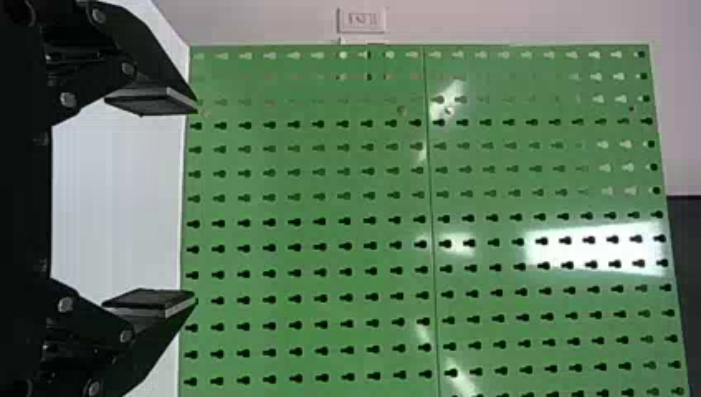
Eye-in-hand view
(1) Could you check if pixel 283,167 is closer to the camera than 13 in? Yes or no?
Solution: no
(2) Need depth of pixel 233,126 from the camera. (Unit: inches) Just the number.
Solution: 28.8
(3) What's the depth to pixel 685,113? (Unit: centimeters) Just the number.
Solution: 95.2
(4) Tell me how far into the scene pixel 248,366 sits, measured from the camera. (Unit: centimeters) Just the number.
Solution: 68.0
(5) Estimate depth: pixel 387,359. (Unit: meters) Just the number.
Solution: 0.690
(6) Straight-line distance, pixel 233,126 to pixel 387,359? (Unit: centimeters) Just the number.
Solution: 55.7
